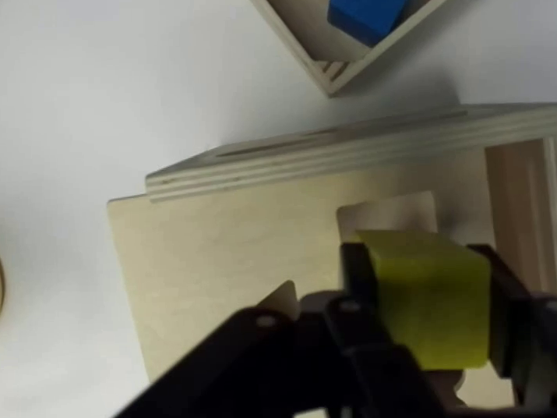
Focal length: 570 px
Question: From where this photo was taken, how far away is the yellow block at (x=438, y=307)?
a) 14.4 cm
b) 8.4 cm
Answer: a) 14.4 cm

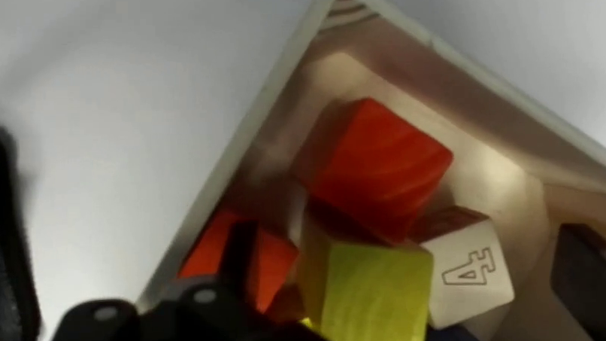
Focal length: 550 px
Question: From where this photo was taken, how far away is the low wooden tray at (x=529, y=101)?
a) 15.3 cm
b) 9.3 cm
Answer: a) 15.3 cm

